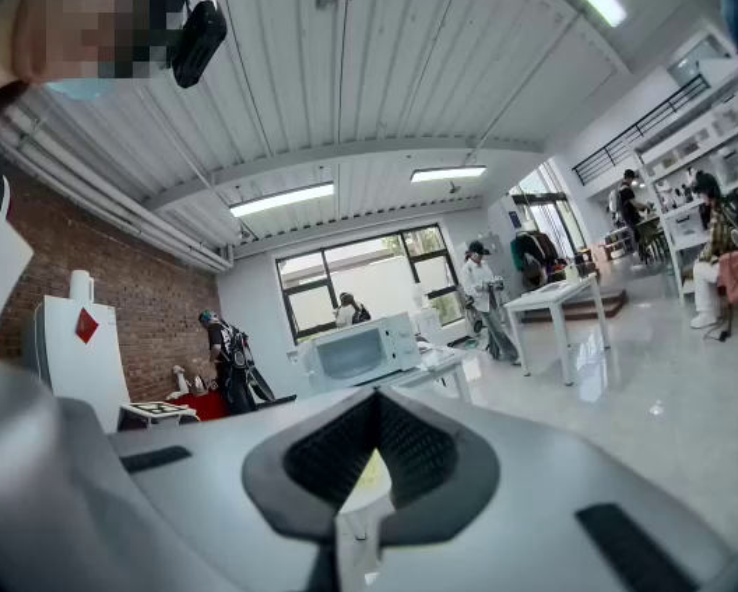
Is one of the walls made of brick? Yes
Please determine how far apart the microwave seen at x=357, y=347 and the spot at x=232, y=312 are. Use feet. 10.1
is the spot at x=232, y=312 nearer to camera compared to the microwave seen at x=357, y=347 No.
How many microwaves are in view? One
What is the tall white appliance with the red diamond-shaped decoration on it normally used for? Keeping food and drinks cold
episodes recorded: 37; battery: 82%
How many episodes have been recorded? 37 episodes have been recorded.
